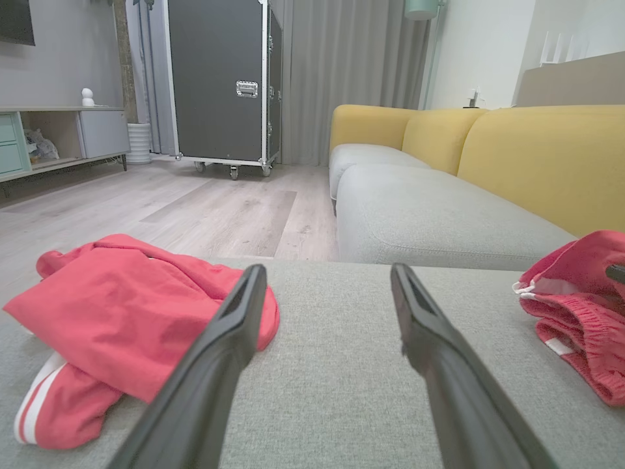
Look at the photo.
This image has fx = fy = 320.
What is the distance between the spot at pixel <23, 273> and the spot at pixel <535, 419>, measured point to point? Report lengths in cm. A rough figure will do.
144 centimeters

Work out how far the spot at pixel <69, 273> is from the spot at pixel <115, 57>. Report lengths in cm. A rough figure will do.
357 centimeters

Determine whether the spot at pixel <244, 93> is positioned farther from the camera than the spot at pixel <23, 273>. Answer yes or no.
yes

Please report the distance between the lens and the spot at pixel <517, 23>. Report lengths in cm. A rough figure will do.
170 centimeters

